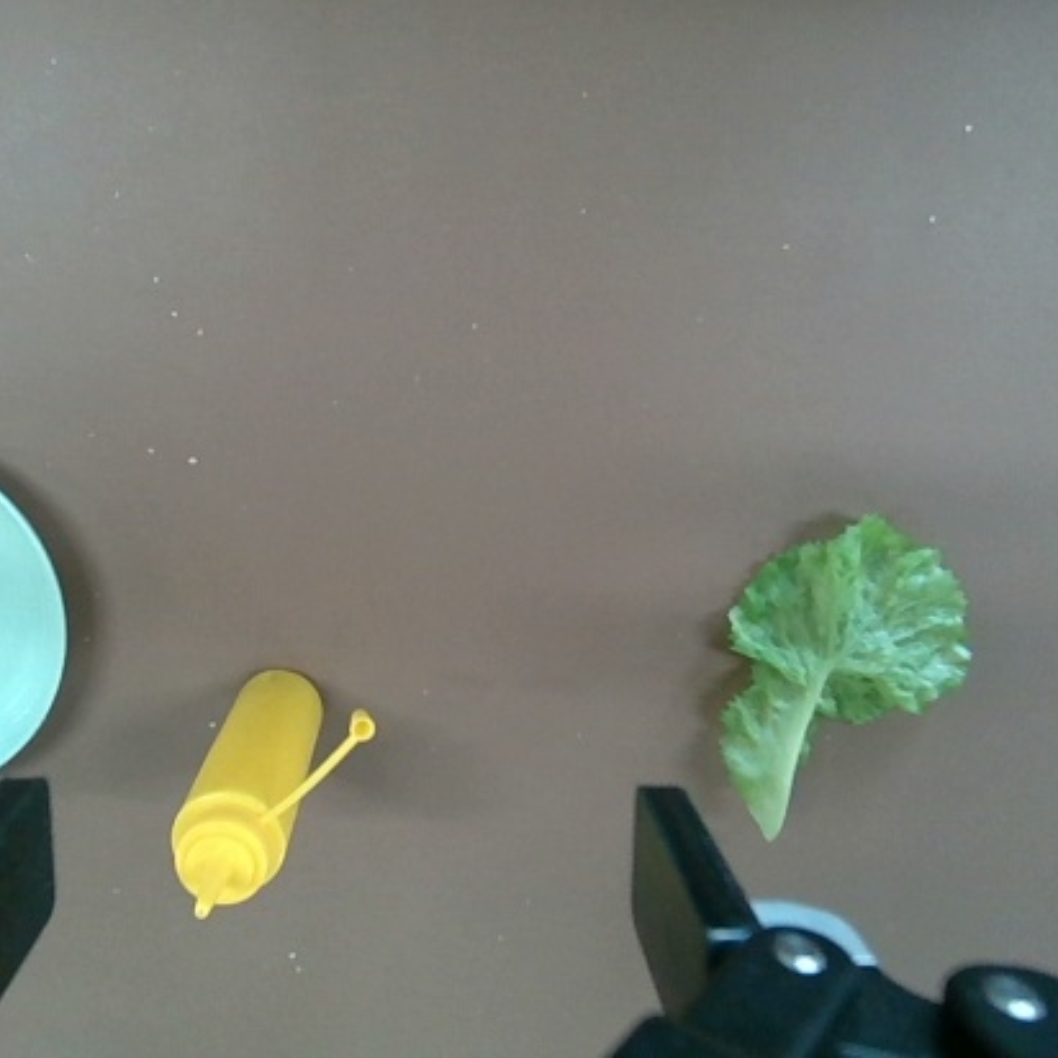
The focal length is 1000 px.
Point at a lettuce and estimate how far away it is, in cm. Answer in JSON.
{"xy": [848, 622], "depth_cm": 50.9}
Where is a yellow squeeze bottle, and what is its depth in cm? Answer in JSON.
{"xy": [232, 833], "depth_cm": 39.9}
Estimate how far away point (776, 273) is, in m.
0.498
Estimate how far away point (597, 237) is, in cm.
49.9
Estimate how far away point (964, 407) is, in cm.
50.5
